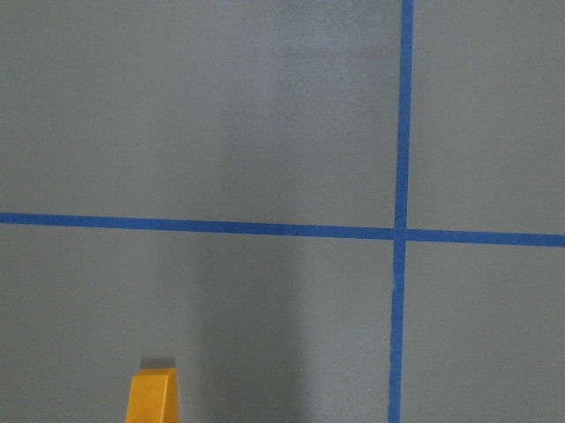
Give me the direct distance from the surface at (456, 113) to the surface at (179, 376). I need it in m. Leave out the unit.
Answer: 0.329
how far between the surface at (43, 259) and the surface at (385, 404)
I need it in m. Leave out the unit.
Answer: 0.326
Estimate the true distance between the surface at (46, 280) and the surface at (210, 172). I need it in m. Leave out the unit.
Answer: 0.179
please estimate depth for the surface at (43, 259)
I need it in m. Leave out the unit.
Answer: 0.370
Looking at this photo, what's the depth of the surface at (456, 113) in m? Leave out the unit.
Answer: 0.345
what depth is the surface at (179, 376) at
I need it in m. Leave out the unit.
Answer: 0.356
